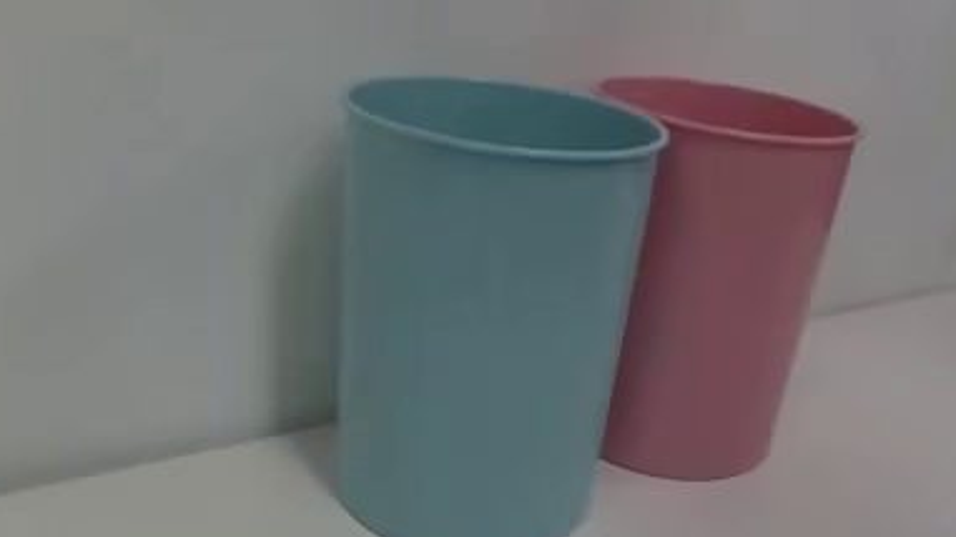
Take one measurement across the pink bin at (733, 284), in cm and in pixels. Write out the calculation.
Real size ~ 25.9 cm
Edges: (727, 84), (727, 478)
Size in pixels = 478 - 84 = 394 px
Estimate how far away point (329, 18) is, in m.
0.52
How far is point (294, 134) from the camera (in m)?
0.53
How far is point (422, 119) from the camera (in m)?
0.55
